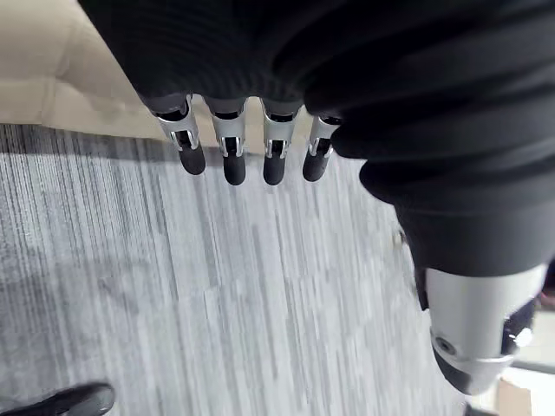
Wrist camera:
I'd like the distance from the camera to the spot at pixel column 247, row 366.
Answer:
I'd estimate 74.8 centimeters.
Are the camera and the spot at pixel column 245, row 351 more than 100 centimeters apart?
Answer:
No.
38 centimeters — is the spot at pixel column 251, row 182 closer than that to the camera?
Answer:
No.
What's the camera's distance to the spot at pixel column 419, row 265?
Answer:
8.2 centimeters from the camera.
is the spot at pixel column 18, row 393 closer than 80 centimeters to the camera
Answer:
Yes.
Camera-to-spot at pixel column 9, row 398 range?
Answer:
I'd estimate 40.0 centimeters.
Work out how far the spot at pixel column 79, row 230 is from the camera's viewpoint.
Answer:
About 49.1 centimeters.
